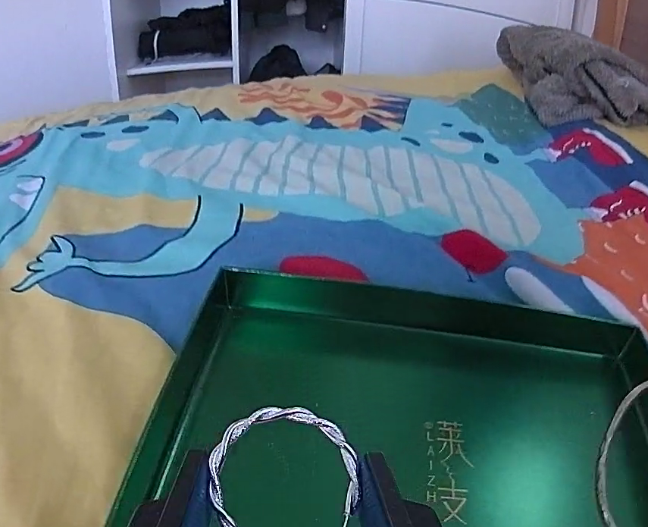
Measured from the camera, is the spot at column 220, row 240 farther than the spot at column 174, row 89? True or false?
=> false
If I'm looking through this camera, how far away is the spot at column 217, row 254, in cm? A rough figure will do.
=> approximately 36 centimeters
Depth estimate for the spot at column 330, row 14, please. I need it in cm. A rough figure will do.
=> approximately 142 centimeters
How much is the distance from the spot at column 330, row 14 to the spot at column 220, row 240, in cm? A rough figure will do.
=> approximately 134 centimeters
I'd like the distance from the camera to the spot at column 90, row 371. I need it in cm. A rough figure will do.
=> approximately 25 centimeters
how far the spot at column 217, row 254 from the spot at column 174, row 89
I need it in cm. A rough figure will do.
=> approximately 138 centimeters
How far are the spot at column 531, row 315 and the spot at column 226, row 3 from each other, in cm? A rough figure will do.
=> approximately 144 centimeters
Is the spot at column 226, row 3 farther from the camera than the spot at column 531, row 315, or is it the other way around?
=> the spot at column 226, row 3
